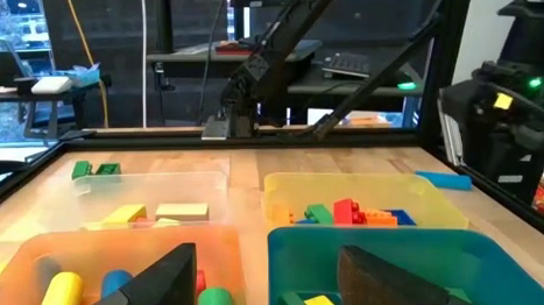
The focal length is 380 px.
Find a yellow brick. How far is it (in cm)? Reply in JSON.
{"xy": [175, 211], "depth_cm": 45.0}
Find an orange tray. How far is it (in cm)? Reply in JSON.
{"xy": [89, 253], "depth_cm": 34.9}
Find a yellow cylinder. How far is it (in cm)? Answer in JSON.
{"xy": [61, 303], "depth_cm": 30.7}
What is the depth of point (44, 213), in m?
0.520
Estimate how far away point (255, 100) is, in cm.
73.3
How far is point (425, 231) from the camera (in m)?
0.317
